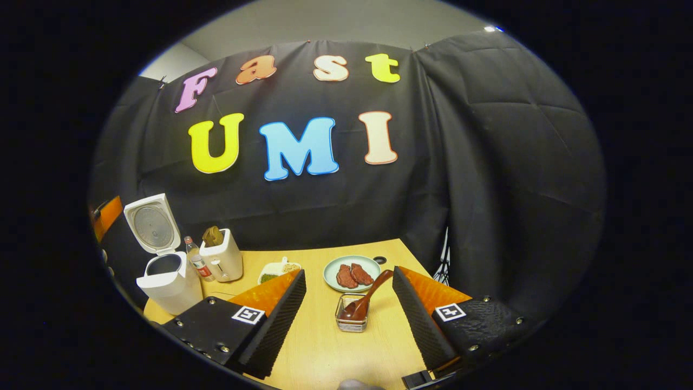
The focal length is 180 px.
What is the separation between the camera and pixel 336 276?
1.764 ft

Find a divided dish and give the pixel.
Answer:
(279, 270)

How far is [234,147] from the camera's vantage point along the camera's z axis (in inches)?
25.68

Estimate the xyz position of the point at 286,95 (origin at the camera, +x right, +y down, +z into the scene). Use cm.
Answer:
(-29.6, -56.2, 66.0)

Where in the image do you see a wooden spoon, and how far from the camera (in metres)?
(369, 295), 0.342 metres

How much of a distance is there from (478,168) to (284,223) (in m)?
0.953

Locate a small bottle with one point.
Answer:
[196,261]

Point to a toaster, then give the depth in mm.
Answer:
[221, 260], 440 mm

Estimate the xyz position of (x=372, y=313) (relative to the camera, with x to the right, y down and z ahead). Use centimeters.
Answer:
(6.7, 36.0, 37.8)

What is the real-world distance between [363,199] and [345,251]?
0.292m

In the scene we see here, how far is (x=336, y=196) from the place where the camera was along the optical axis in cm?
81.7

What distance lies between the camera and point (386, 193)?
84.8cm

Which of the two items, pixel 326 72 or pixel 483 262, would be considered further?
pixel 326 72

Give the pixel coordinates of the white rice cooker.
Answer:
(168, 279)

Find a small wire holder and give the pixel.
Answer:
(351, 324)

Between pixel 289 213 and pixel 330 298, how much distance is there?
0.483 meters

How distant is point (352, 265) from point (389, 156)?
0.597 m

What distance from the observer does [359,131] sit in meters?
0.777

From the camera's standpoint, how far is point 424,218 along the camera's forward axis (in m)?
0.862

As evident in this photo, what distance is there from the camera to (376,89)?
29.42 inches

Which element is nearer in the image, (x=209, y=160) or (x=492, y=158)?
(x=492, y=158)

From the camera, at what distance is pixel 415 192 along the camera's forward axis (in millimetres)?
863
